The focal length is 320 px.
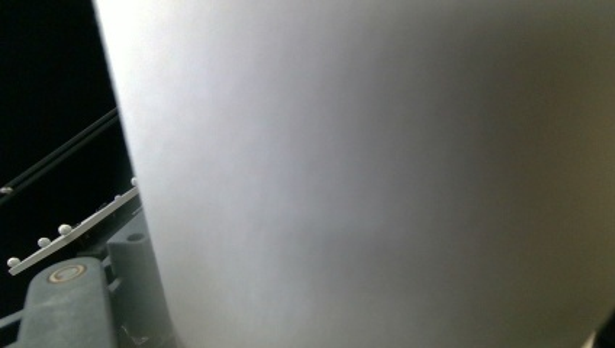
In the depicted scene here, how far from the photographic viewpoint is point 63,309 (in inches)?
2.49

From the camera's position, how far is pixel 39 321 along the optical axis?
61mm

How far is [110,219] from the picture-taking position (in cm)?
20.7
